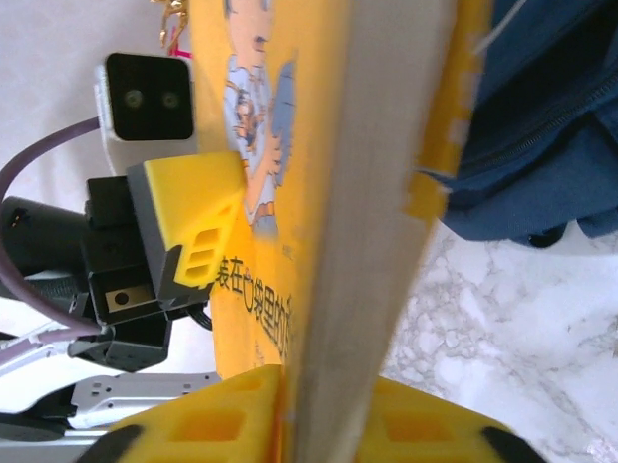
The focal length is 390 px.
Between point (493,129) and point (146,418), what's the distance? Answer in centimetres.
26.0 centimetres.
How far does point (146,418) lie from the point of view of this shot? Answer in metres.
0.066 metres.
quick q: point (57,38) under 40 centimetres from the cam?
Nope.
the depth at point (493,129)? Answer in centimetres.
25.5 centimetres.
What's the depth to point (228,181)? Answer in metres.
0.129 metres.
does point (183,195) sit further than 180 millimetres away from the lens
Nope.
